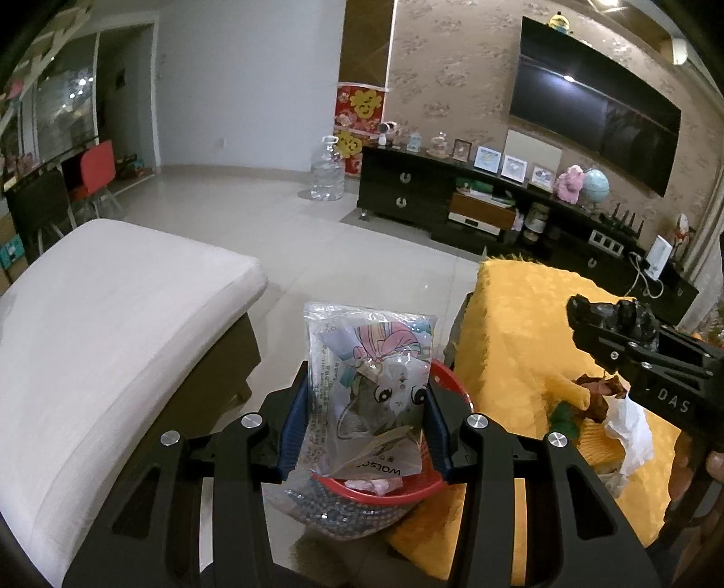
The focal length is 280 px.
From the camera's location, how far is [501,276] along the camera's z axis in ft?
1.818

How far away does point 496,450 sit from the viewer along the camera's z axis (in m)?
0.060

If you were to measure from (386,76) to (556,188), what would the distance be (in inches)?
47.76

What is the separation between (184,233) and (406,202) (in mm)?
1292

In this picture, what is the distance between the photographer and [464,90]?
1248 millimetres

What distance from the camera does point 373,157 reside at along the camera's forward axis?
1311 mm

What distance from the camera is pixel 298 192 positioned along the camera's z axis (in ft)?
6.156

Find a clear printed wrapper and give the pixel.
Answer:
[368,389]

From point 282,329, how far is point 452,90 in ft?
5.378

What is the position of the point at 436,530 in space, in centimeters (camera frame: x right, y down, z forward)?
(8.2, 25.4, 22.2)

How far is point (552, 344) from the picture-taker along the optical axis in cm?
41.2

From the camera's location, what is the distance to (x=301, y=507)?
33.4 cm

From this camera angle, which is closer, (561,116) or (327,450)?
(327,450)

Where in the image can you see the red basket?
[445, 378]

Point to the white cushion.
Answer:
(113, 308)

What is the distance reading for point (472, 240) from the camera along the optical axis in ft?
4.595

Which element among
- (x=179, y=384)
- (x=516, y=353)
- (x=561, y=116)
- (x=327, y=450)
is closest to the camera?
(x=327, y=450)

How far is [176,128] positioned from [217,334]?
122.74 inches

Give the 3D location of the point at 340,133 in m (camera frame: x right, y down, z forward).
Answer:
(-0.149, -1.153, 1.677)

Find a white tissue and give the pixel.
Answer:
[631,428]

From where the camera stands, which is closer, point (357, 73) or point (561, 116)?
point (561, 116)
